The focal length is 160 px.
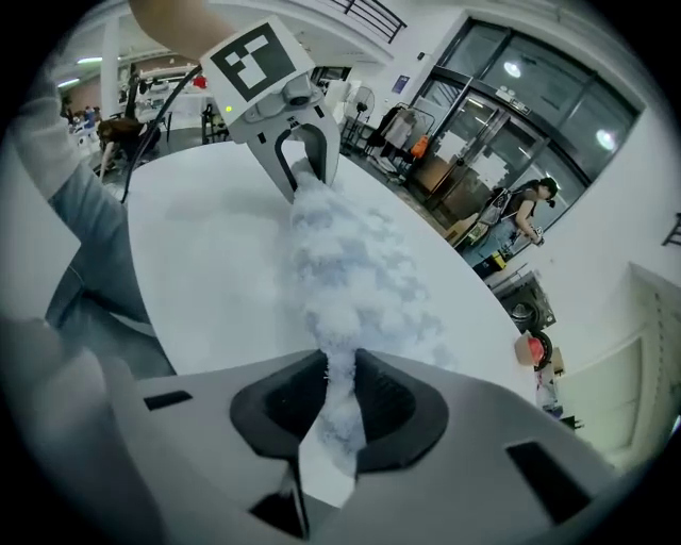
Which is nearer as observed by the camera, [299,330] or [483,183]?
[299,330]

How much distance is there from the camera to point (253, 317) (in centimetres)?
12.9

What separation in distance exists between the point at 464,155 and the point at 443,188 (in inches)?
30.28

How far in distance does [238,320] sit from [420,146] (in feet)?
11.810

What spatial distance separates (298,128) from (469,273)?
51.2 centimetres

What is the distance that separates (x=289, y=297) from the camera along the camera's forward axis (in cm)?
15.0

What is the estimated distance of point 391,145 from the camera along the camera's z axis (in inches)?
122.94

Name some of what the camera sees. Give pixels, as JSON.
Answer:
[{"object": "towel", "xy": [342, 286]}]

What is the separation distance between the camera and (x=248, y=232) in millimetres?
174

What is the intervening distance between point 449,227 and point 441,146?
5.441ft

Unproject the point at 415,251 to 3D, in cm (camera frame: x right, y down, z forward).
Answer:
(14.0, -3.6, 29.8)

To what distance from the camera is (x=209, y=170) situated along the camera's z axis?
0.210 meters

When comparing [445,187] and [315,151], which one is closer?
[315,151]

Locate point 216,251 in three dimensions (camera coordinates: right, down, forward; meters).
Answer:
(-0.138, -0.020, 0.147)

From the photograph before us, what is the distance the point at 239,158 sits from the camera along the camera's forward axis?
0.862 feet

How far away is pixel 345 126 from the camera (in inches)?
125.50

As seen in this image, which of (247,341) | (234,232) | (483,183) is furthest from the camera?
(483,183)

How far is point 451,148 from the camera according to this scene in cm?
229.2
